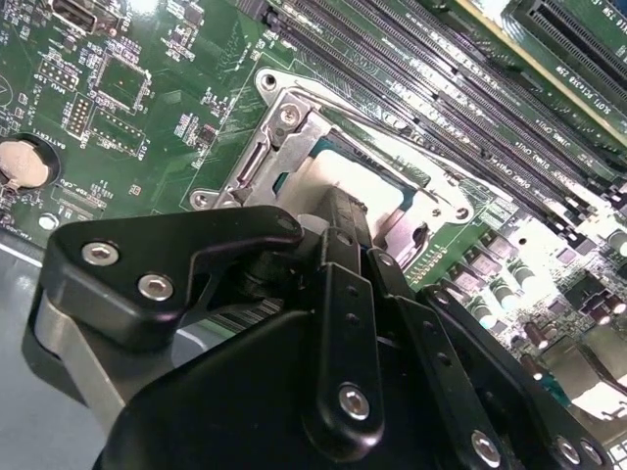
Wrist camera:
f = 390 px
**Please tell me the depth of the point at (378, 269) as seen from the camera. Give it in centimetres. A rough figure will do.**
12 centimeters

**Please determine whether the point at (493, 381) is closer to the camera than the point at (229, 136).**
yes

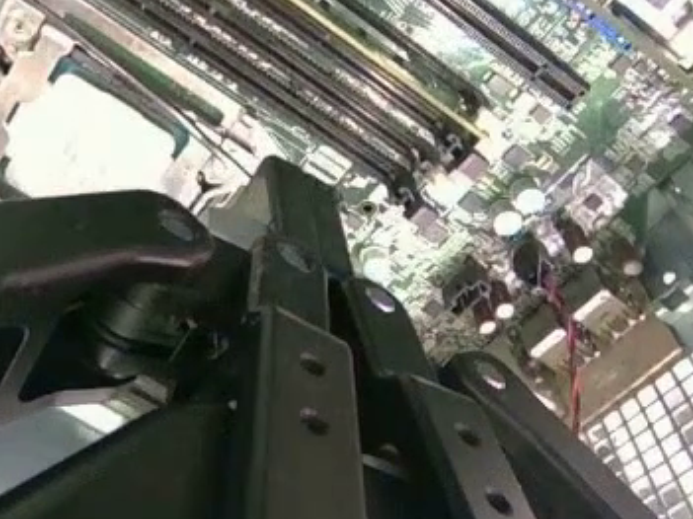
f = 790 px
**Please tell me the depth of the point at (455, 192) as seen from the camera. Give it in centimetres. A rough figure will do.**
22 centimeters

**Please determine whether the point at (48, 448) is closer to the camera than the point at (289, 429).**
no

